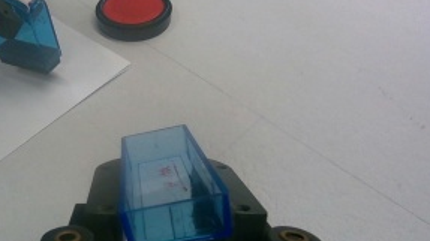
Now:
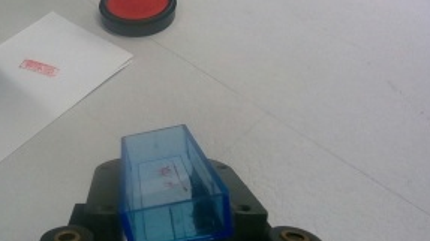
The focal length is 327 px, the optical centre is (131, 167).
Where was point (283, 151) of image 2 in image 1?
[278, 155]
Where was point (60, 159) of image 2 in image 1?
[56, 162]
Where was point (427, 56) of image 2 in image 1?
[416, 63]
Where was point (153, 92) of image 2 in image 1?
[149, 96]
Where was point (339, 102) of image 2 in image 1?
[331, 107]
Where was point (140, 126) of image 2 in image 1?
[136, 130]
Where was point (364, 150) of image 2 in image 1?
[356, 154]
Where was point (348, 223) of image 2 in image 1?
[341, 226]
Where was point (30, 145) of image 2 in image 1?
[26, 148]
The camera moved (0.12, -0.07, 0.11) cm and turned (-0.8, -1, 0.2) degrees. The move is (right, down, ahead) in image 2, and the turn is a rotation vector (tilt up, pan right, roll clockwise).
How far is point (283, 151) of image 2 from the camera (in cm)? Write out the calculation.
Match in image 1: (278, 155)
Lens distortion: small
Without the rotation = (278, 155) rotated by (0.8, 1, -0.2) degrees = (285, 150)
Disparity in x = 285 − 283 = 2 px, too small to triangulate
Estimated depth ≈ 21.3 cm
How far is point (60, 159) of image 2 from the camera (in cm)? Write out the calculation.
Match in image 1: (56, 162)
Lens distortion: small
Without the rotation = (56, 162) rotated by (0.8, 1, -0.2) degrees = (62, 158)
Disparity in x = 62 − 60 = 2 px, too small to triangulate
Estimated depth ≈ 22.1 cm
